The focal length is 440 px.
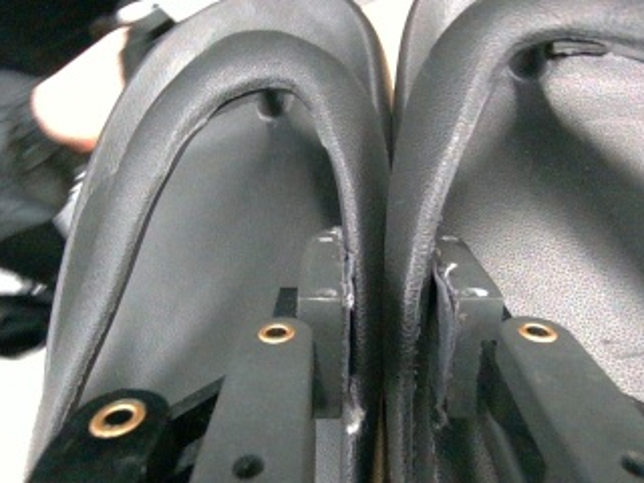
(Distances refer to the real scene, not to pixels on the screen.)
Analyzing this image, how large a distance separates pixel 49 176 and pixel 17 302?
16.6cm

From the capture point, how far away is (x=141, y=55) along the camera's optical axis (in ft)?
0.90

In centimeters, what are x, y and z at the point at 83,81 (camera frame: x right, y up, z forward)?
(-16.9, 11.4, 31.8)

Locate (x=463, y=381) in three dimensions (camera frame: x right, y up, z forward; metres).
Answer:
(0.027, -0.027, 0.082)

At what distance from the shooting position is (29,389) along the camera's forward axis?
0.41m

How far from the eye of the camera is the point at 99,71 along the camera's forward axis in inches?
12.13

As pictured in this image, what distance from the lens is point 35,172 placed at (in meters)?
0.35

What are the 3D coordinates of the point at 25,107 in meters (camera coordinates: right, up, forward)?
(-0.219, 0.099, 0.333)

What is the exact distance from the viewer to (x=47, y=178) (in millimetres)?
355

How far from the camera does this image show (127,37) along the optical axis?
27.6 cm

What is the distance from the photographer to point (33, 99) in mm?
332

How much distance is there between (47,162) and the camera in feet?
1.15

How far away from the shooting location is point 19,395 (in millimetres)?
407
